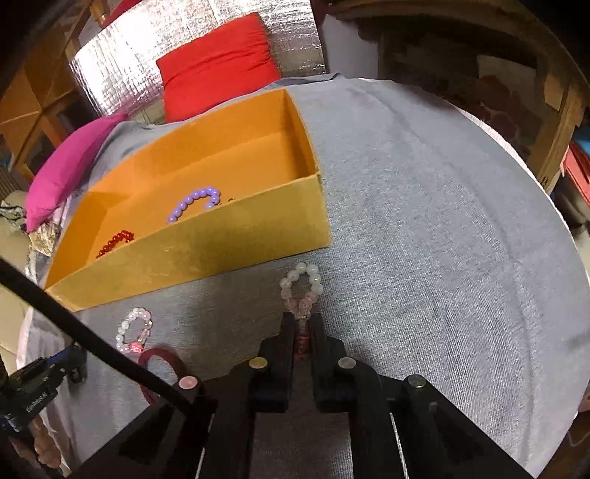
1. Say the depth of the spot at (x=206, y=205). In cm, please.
19.2cm.
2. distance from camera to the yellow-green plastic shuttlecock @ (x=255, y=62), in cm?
I can't spot any yellow-green plastic shuttlecock.
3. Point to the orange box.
(x=207, y=251)
